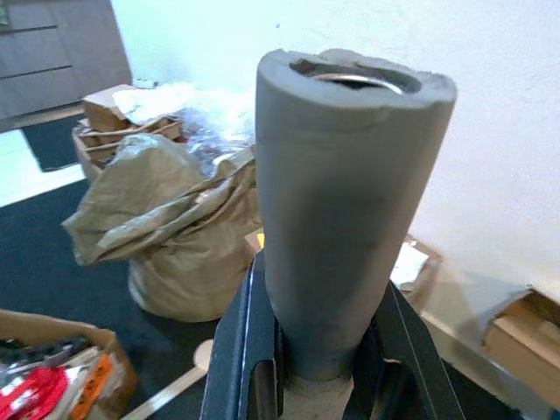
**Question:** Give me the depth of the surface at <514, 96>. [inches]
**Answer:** 21.9 inches

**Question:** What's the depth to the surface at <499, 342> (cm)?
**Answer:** 58.4 centimeters

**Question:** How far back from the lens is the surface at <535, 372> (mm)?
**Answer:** 554 millimeters

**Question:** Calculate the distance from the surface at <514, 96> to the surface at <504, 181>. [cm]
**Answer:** 14.6 centimeters

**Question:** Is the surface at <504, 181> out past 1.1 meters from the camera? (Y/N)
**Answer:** N

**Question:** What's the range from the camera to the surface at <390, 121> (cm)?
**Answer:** 4.8 centimeters

